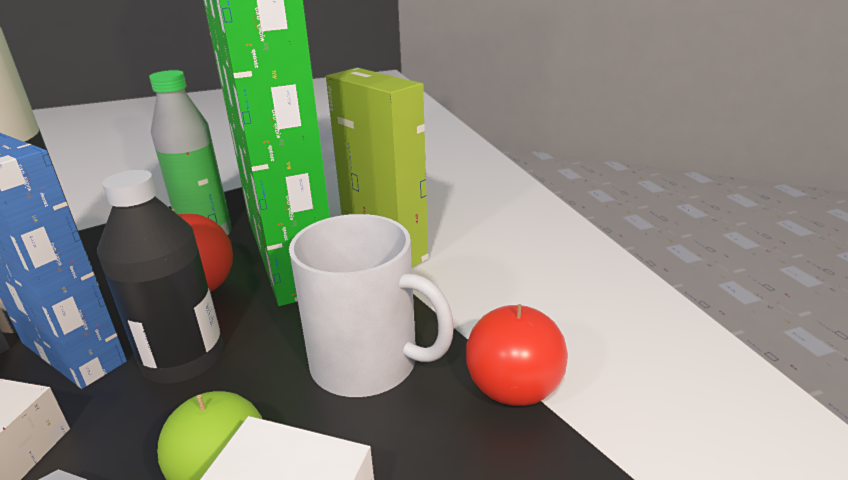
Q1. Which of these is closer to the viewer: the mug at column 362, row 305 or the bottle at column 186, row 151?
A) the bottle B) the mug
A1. B)

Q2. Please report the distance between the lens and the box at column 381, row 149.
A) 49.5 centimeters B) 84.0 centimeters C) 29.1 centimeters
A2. A)

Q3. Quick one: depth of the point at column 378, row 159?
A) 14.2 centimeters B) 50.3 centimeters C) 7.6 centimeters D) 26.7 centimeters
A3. B)

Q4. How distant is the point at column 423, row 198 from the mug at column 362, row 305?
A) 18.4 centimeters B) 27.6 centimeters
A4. A)

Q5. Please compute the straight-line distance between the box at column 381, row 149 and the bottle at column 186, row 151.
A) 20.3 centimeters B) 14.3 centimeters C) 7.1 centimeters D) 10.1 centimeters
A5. A)

